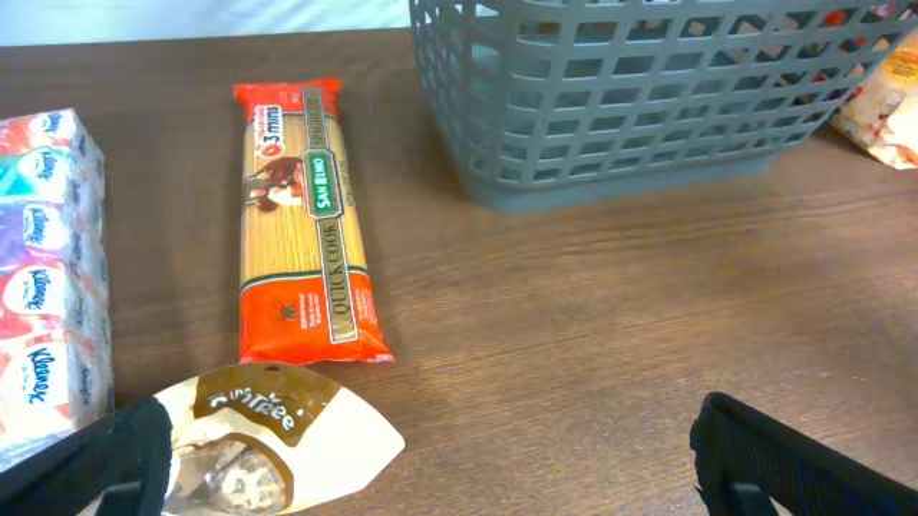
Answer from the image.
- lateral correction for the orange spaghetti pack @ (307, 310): Left by 94 millimetres
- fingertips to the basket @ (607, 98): 283 millimetres
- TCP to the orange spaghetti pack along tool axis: 175 millimetres
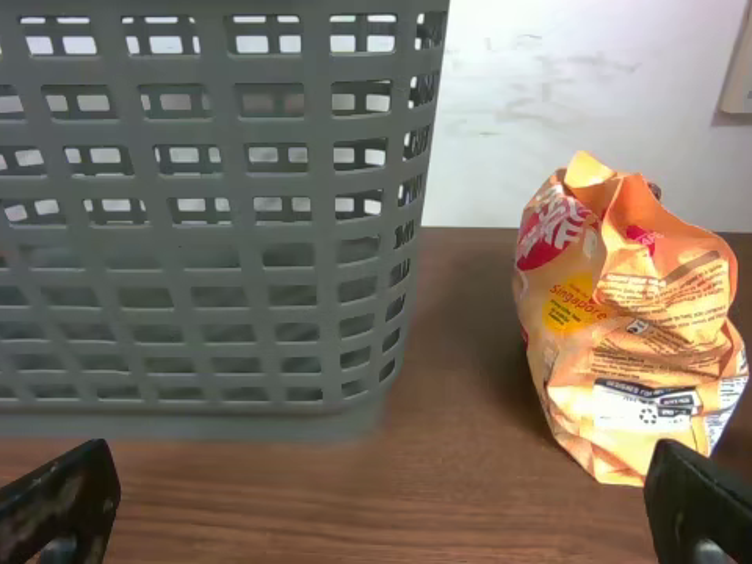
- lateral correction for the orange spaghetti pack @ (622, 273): Right by 114 millimetres
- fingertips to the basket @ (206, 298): 183 millimetres
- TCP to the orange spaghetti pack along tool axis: 156 millimetres
